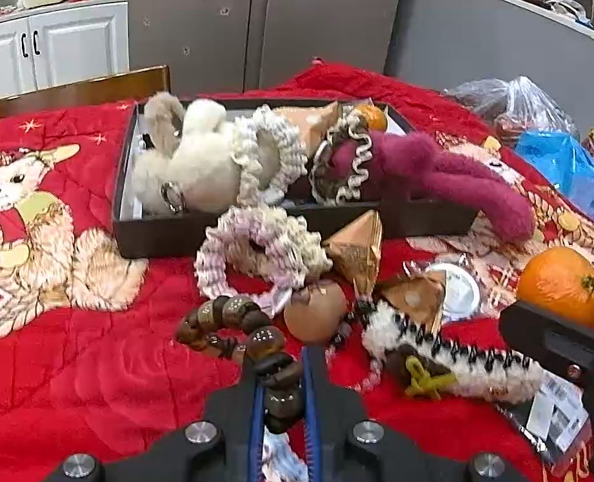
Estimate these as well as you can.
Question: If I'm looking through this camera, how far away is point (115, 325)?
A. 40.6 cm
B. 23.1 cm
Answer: B.

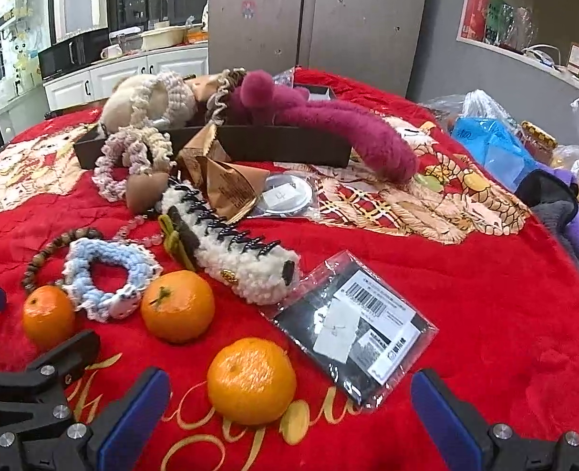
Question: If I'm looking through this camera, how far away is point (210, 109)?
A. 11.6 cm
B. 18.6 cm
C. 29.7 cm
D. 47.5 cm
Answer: C.

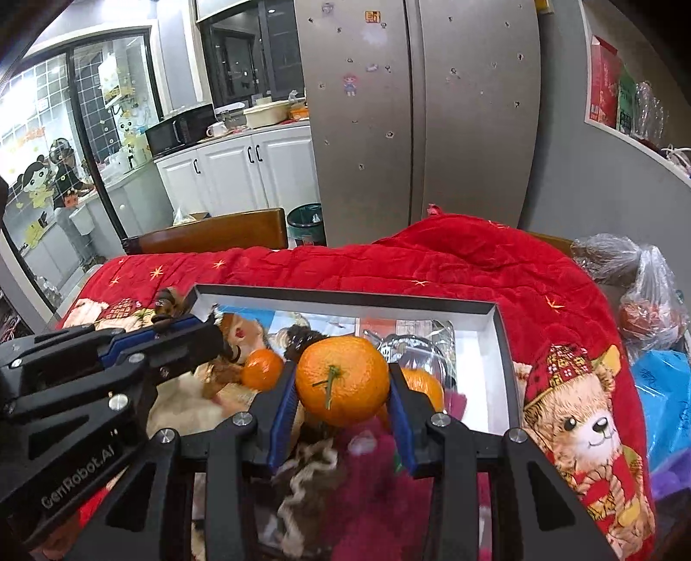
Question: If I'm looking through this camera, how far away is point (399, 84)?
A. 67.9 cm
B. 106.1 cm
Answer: A.

